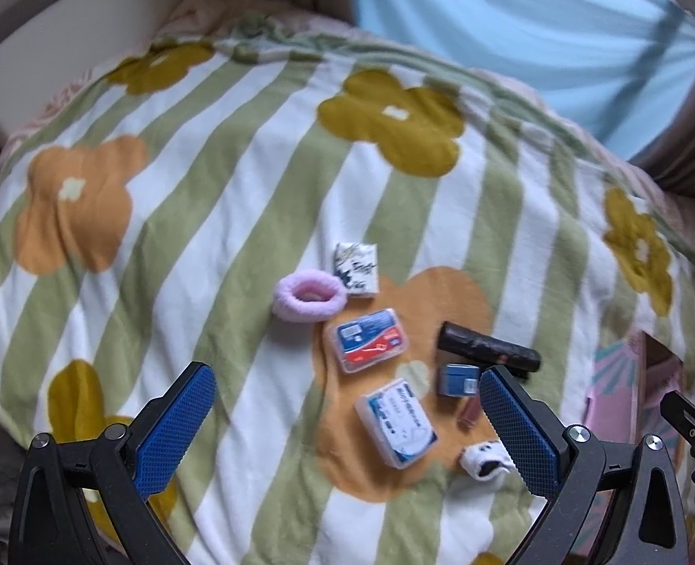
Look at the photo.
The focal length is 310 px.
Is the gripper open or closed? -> Open
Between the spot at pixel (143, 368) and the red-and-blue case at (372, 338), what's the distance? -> 272 mm
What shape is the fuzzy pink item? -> A ring
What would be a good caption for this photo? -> A gripper hovers over small items scattered on a striped, flowered blanket.
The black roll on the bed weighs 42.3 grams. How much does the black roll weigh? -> 42.3 grams
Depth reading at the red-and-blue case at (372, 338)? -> 332 mm
